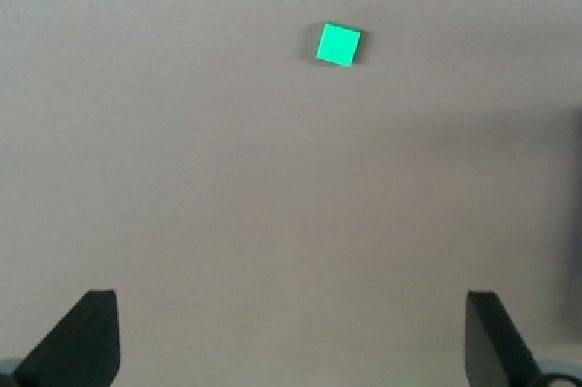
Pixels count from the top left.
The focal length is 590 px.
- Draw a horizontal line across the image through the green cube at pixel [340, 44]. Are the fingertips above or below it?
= below
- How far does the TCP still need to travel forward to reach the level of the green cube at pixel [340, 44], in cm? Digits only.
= 41.8
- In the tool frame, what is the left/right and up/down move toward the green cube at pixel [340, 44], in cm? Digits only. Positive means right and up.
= 1.9, 8.6
